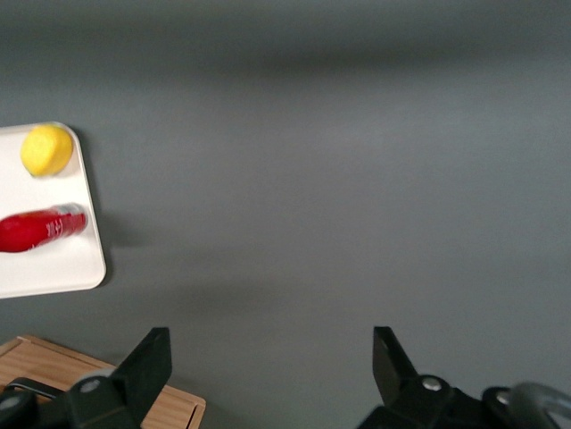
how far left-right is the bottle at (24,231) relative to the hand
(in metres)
0.33 metres left
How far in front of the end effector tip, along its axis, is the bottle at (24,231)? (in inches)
11 inches
